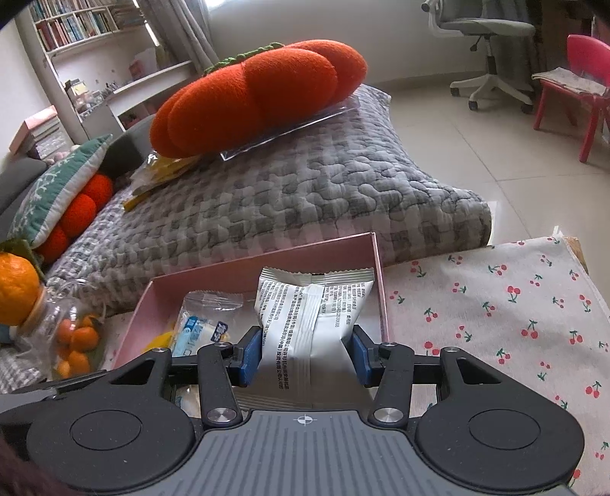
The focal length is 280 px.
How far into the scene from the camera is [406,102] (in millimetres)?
1427

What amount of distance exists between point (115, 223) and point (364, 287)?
18.79 inches

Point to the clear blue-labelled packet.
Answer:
(202,324)

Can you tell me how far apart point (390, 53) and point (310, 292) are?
79.17 inches

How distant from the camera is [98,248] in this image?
37.9 cm

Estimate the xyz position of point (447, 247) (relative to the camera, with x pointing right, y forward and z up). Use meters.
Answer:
(0.132, 0.241, 0.015)

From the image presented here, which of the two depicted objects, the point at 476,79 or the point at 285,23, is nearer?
the point at 476,79

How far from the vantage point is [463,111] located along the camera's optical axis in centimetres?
114.5

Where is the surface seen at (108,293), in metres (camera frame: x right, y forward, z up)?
(-0.288, 0.342, -0.044)

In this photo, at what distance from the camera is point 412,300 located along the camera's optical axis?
0.222 m

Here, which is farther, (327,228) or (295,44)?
(295,44)

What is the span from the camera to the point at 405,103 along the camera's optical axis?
4.634ft

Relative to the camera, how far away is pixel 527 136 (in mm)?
848

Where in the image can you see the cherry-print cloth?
(496, 305)

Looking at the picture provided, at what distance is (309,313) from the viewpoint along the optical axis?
0.435ft

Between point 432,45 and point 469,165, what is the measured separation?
4.089ft

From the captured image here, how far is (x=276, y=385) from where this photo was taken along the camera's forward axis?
0.387 feet

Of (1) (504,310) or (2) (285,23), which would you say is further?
(2) (285,23)

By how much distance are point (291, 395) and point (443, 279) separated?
0.547 ft
